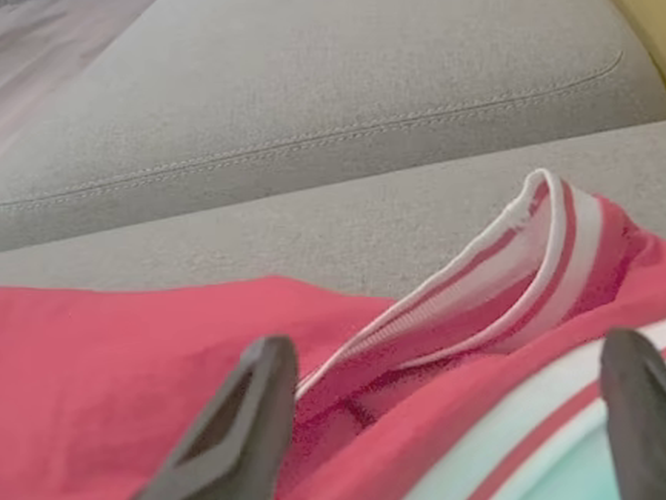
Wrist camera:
From this vantage point, how far off is the point at <145, 299>? Give it in centimetres. Leave out the unit.
=> 27
How much larger is the depth of the point at <236, 119> than that of the point at <636, 140>? Give it in centimetres. Leave out the unit.
=> 25
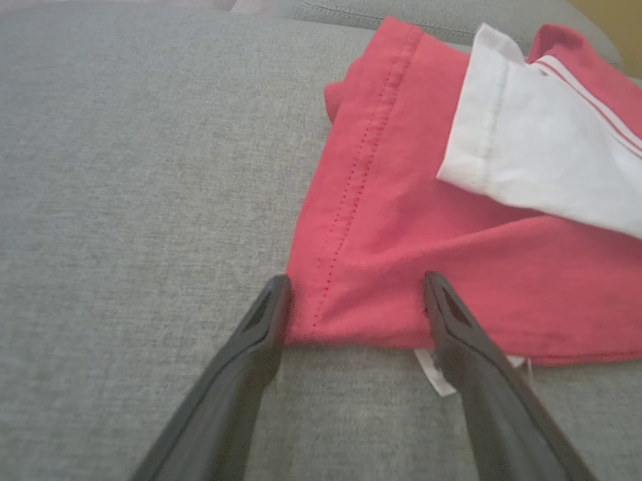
From this vantage point, how far off is the point at <468, 458>? Give it in centimetres. Leave out the unit.
=> 8
How much larger is the depth of the point at <7, 64> than that of the point at <222, 369>? Give it in centimetres. Leave out the unit.
=> 13
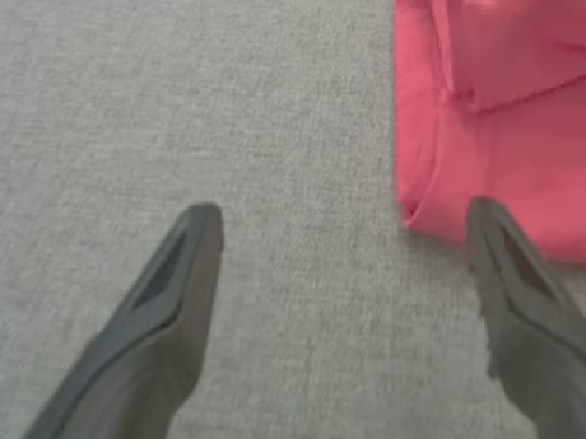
From this vantage point, how far off is the point at <9, 248>? Give it in centimetres. Leave out the unit.
=> 15
How much larger is the depth of the point at <12, 64> than that of the point at <364, 265>? Give it in centimetres. Leave out the unit.
=> 5
